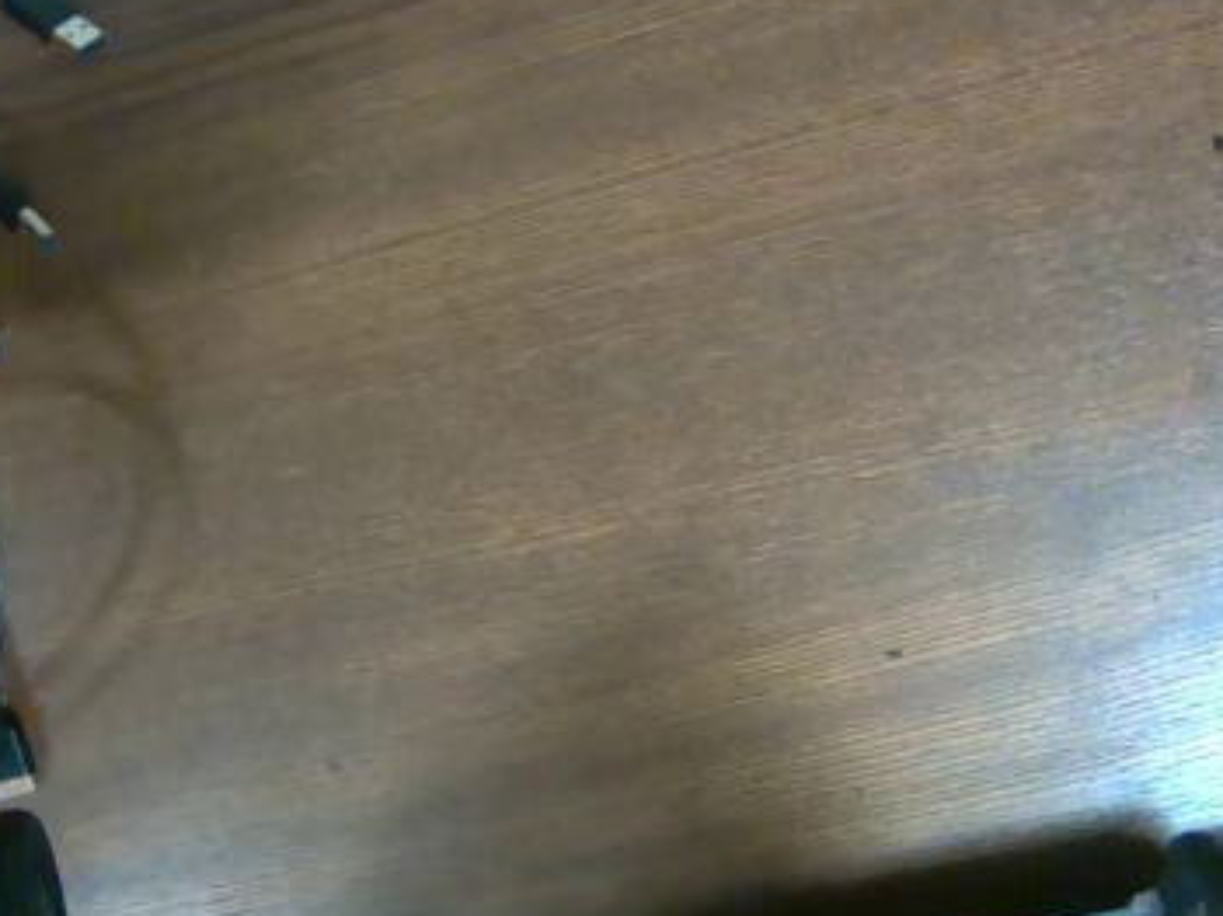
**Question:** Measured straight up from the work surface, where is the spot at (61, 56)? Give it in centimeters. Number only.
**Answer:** 0.0

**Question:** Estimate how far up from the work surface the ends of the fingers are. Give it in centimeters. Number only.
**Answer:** 27.3

